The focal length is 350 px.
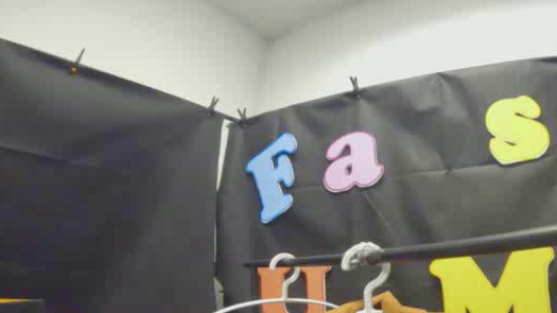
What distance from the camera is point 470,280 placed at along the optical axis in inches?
28.80

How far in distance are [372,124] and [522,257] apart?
68.3 cm

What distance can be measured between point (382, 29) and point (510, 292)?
5.567 feet

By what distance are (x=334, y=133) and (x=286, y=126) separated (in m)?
0.21

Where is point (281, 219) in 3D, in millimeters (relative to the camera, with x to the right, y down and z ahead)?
(6, 238, 1152)

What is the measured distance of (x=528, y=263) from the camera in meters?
0.66

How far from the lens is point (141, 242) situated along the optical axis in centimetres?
106.2

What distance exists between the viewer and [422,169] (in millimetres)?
958

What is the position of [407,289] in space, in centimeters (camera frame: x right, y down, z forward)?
(34.0, 41.4, 82.3)

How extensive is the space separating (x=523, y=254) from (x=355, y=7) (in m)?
1.97

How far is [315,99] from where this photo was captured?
4.331 feet

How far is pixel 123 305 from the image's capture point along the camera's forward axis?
97.1 centimetres

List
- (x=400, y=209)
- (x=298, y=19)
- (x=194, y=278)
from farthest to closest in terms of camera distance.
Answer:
(x=298, y=19) > (x=194, y=278) > (x=400, y=209)

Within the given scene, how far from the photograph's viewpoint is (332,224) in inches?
40.92

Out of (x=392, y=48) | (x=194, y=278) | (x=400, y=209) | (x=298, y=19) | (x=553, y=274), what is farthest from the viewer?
(x=298, y=19)

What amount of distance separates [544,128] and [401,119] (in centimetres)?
47.3

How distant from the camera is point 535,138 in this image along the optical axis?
80.0 cm

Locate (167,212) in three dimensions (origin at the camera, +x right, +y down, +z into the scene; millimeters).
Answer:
(-400, 200, 1140)

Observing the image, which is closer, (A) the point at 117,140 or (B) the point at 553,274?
(B) the point at 553,274

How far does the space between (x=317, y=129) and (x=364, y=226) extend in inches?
17.63

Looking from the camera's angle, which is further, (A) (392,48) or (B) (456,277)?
(A) (392,48)

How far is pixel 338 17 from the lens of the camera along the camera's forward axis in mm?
2087
